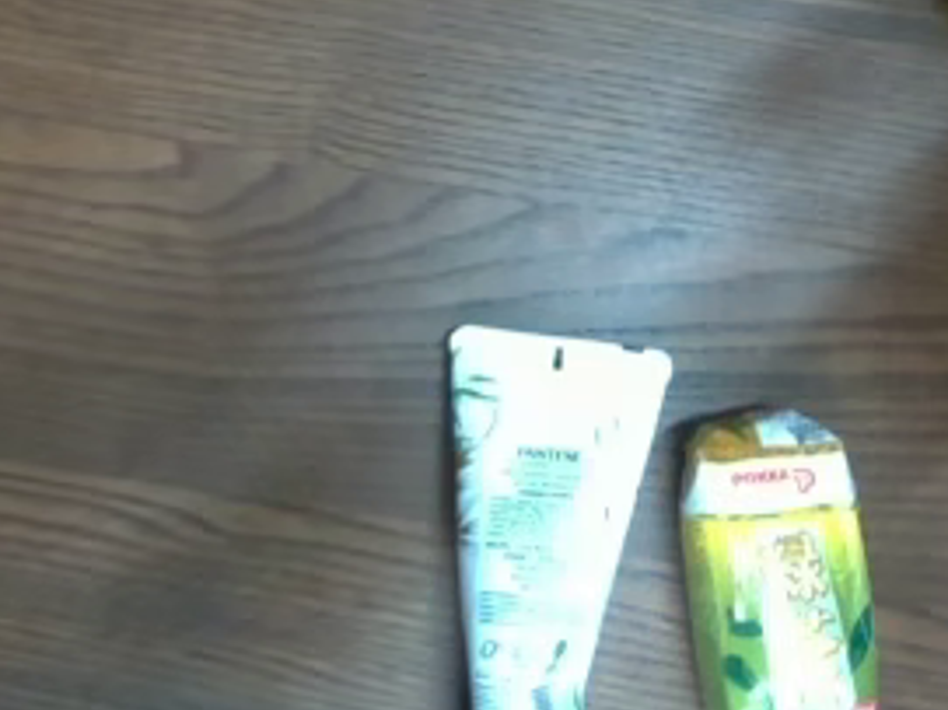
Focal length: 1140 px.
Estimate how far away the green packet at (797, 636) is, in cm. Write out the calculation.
Real size ≈ 5.5 cm
Endpoints: (697, 646), (871, 629)
Apparent size = √((871 − 697)² + (646 − 629)²) = 175 px
Distance from the camera = focal length × real size ÷ apparent size = 1140 × 5.5 ÷ 175 = 35.8 cm
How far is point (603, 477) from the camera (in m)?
0.384
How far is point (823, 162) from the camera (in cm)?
41.9
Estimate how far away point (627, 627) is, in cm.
40.4
